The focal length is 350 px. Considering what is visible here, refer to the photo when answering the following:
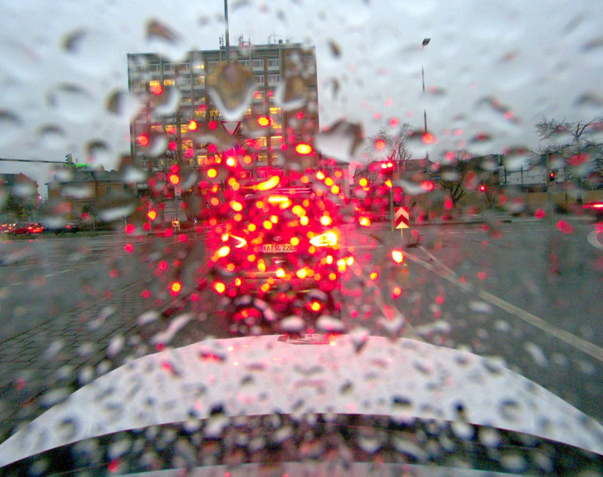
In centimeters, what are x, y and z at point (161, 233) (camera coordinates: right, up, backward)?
(-1158, 48, -2854)

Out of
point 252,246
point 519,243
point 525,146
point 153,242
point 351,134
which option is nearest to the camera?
point 252,246

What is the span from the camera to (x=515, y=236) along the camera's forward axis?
13647mm

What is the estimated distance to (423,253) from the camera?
12.3 metres

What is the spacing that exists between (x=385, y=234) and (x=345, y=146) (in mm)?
5064

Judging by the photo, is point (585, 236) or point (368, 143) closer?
point (585, 236)

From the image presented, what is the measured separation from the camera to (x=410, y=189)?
484 inches

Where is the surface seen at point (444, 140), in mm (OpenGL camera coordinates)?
(4877, 3334, -11581)

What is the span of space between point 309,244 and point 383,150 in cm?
1165

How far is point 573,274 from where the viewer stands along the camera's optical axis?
23.5 feet

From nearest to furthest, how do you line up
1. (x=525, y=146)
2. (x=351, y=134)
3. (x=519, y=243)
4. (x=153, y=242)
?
(x=519, y=243) < (x=351, y=134) < (x=153, y=242) < (x=525, y=146)

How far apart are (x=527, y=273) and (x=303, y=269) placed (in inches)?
205

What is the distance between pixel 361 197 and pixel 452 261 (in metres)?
3.79

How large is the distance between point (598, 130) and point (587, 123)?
2.09 meters

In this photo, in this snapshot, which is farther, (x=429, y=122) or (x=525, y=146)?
(x=525, y=146)

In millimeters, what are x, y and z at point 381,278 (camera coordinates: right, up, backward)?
(2858, -1374, -12566)

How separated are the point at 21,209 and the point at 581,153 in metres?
88.5

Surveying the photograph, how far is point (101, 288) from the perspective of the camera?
697 cm

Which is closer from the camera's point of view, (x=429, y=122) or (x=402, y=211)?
(x=402, y=211)

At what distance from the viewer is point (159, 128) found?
11656 mm

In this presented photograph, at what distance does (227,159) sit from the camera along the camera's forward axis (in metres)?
12.5

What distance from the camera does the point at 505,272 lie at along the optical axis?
7509 mm

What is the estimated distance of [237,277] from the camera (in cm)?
480
